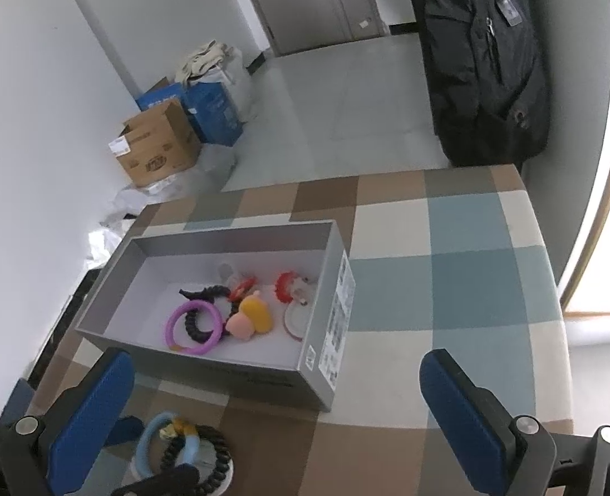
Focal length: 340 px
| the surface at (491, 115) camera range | 354 millimeters. |
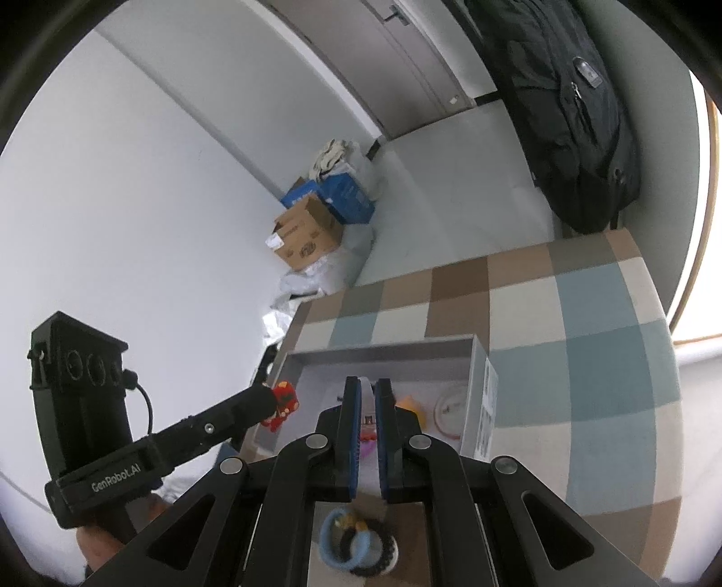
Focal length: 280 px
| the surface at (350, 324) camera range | 328 millimeters. |
